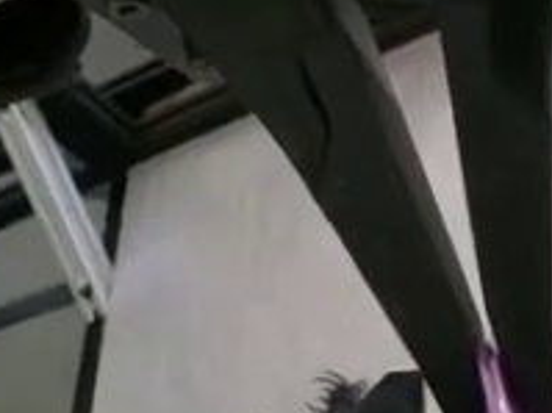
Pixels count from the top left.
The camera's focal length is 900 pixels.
Relative to the camera, the spot at <123, 367> sits at a depth of 0.52 metres.
The spot at <547, 176> lies at roughly 0.10 metres from the camera.
The range from the camera to the spot at <506, 198> is 0.10 metres.
From the viewpoint of this photo, the spot at <198, 156> is 0.59 metres away.
The direct distance between the spot at <323, 403> and the spot at <436, 115> works out to 0.16 metres.
